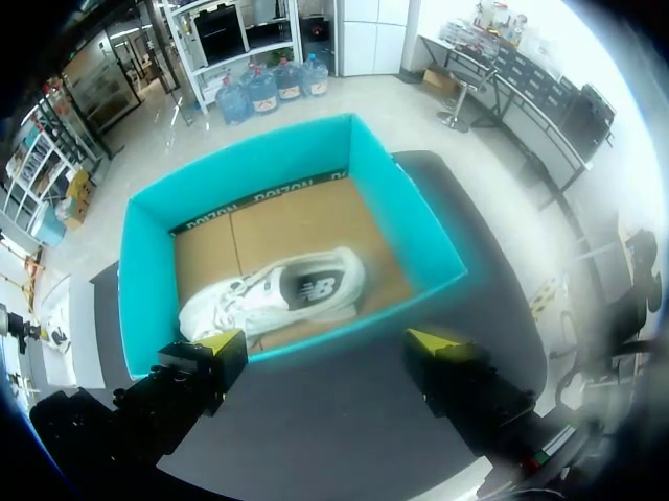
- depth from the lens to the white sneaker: 295 mm
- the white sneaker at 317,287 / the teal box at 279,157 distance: 216 mm
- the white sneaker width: 74 mm
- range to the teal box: 331 mm
